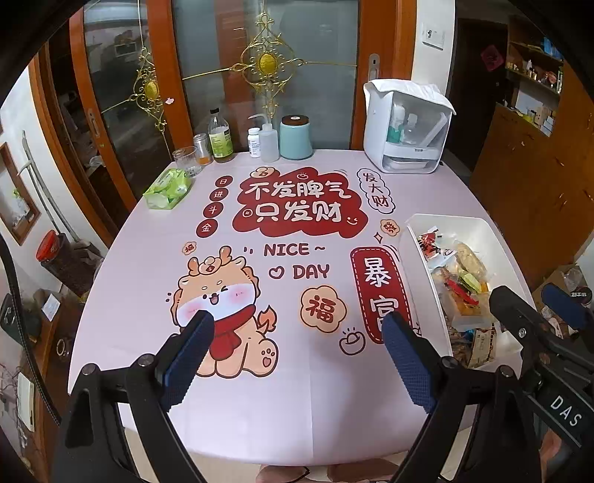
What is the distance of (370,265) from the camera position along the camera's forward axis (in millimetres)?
444

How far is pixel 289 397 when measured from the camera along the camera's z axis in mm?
292

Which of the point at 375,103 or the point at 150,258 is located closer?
the point at 150,258

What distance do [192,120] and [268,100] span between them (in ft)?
0.969

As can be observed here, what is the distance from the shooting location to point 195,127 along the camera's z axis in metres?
0.714

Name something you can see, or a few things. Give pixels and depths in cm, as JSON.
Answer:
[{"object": "cartoon dragon", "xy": [223, 297], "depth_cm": 40.5}, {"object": "round table", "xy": [148, 267], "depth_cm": 45.0}]

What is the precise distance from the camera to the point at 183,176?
609 millimetres

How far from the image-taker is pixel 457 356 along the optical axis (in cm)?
28.0

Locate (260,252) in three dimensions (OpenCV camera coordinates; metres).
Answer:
(-0.073, 0.001, 0.471)

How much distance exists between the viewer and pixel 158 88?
0.547 meters

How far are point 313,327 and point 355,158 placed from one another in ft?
1.993

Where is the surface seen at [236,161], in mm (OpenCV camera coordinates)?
(-206, -318, 737)

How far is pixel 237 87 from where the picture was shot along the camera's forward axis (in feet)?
2.018

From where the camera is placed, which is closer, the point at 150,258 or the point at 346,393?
the point at 346,393

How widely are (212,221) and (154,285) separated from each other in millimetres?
211

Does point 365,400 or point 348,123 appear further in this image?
point 348,123

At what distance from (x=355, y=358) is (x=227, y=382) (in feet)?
0.677

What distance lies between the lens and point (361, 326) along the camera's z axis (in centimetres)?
36.4
